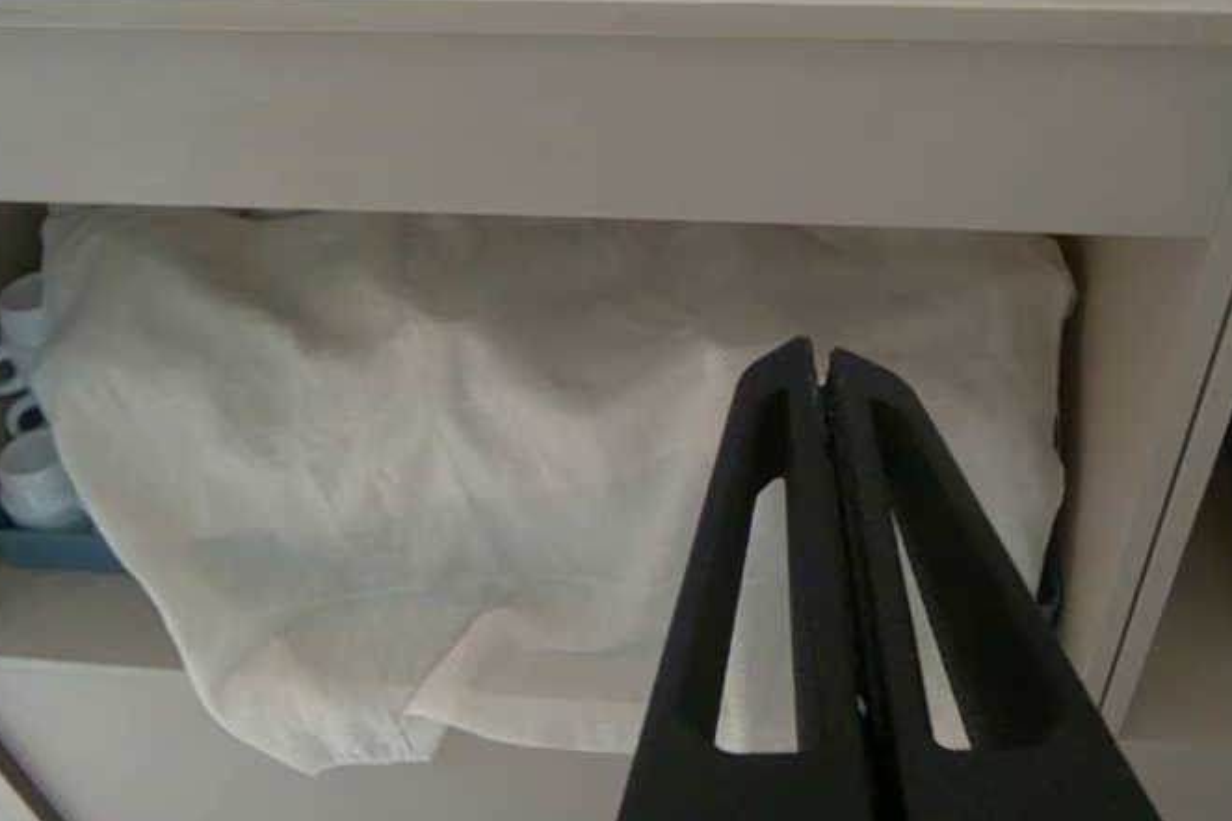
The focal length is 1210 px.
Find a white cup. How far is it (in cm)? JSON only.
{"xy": [34, 482], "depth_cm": 88.3}
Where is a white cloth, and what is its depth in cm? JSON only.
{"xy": [389, 407], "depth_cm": 79.2}
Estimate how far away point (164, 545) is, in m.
0.831
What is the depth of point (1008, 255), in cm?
79.2
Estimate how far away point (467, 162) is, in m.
0.530
